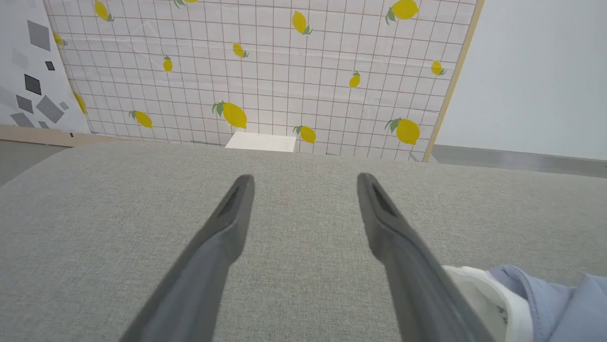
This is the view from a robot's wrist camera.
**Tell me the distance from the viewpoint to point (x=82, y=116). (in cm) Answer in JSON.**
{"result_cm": 85.7}

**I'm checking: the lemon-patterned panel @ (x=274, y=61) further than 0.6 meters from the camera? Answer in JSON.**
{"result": true}

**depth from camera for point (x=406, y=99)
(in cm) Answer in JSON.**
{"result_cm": 76.9}

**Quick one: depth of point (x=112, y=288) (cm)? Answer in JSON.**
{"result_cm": 19.2}

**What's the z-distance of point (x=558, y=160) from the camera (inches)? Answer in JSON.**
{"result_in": 41.1}

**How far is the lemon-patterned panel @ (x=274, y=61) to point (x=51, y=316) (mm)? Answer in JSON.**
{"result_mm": 702}

